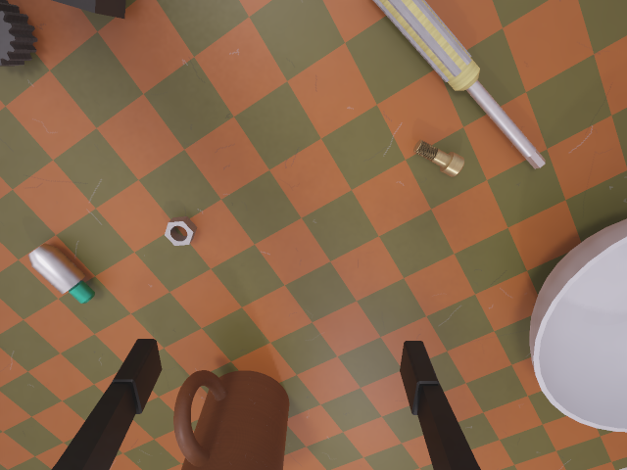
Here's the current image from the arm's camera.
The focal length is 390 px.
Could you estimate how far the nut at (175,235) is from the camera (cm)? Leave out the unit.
24.8
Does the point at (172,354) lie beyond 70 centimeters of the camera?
Nope
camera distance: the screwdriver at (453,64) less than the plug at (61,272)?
Yep
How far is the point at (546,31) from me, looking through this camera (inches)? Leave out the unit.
7.9
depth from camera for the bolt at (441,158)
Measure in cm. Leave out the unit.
21.7
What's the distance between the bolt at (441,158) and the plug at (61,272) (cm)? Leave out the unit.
24.3
